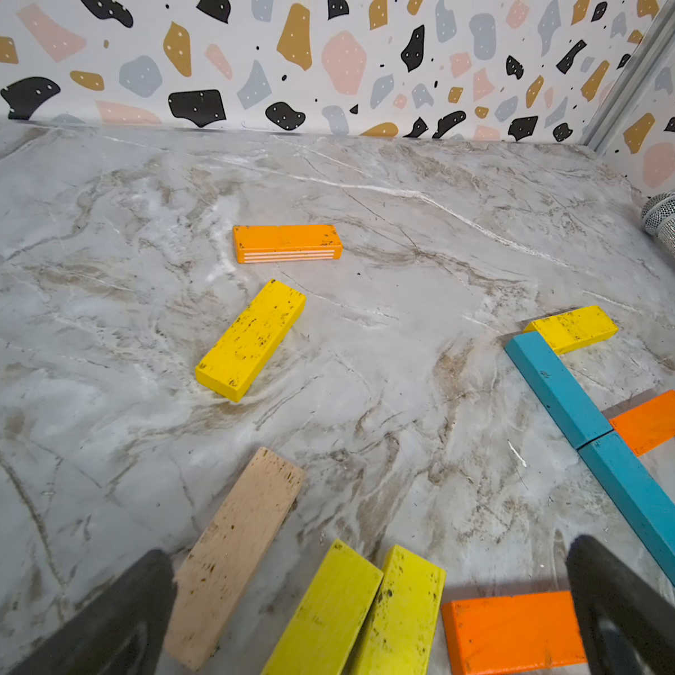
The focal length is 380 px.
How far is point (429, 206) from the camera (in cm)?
41.2
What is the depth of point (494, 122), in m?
0.58
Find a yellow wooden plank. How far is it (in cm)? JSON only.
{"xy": [401, 607], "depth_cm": 17.9}
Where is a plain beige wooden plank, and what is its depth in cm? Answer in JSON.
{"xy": [231, 554], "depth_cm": 17.5}
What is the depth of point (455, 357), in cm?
29.6
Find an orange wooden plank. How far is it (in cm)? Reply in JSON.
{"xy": [507, 630], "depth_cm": 18.5}
